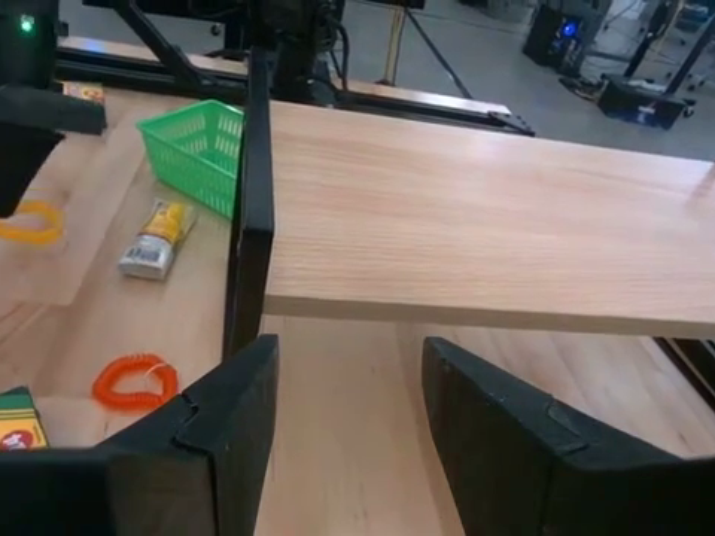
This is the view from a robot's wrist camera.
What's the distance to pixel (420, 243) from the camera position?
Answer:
I'd say 23.4 cm.
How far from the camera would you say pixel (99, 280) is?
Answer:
Somewhere near 36.2 cm.
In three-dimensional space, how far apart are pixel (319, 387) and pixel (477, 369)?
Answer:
About 26.3 cm.
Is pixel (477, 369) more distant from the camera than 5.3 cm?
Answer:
yes
